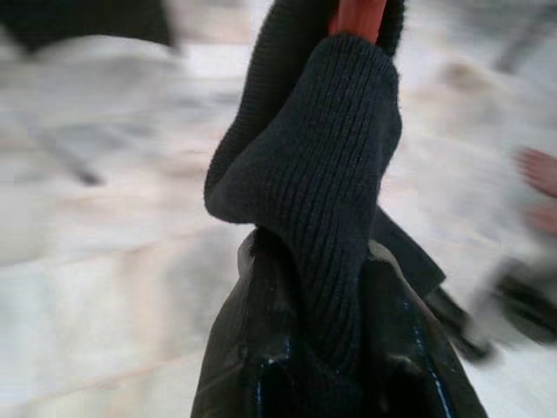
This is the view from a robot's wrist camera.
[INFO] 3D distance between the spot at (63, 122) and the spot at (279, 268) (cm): 103.3
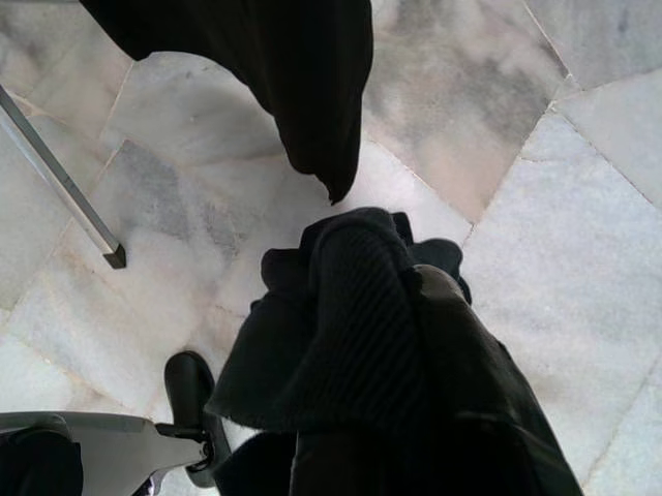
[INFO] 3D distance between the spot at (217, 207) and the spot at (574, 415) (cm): 61.8
